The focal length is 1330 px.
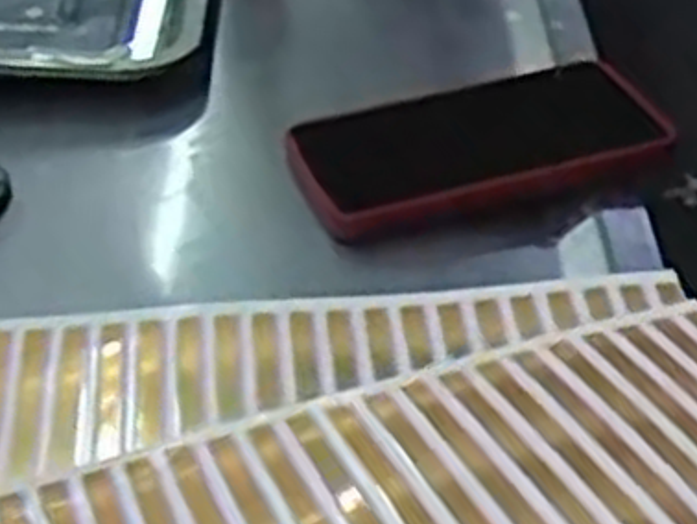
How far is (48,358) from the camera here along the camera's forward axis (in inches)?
19.96

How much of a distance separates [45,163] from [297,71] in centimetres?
14.4

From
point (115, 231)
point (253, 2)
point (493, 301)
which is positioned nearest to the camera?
point (493, 301)

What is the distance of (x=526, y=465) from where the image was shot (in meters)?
0.45

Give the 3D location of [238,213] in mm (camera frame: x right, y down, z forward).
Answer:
(-54, -24, 655)

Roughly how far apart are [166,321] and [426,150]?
18.2 cm

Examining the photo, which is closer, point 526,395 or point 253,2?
point 526,395

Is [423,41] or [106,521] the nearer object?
[106,521]

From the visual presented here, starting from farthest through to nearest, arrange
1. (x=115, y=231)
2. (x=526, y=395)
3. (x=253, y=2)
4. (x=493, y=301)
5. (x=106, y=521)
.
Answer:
(x=253, y=2) → (x=115, y=231) → (x=493, y=301) → (x=526, y=395) → (x=106, y=521)

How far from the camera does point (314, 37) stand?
2.367ft

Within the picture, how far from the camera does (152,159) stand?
646mm

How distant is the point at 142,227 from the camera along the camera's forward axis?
2.112ft

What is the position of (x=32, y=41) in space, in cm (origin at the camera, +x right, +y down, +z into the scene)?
(-17.2, -12.0, 71.8)

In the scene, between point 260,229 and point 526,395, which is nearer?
point 526,395

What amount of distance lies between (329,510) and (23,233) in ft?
0.83

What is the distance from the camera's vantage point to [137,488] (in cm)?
44.5

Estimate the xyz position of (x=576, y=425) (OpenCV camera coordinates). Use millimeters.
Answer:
(80, 57, 466)

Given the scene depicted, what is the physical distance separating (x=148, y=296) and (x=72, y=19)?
0.607ft

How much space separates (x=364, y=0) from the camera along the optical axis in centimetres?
75.7

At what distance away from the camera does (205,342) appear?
517mm

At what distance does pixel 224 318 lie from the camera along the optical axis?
20.69 inches

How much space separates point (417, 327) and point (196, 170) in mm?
176

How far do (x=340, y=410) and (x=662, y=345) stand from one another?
12.8cm
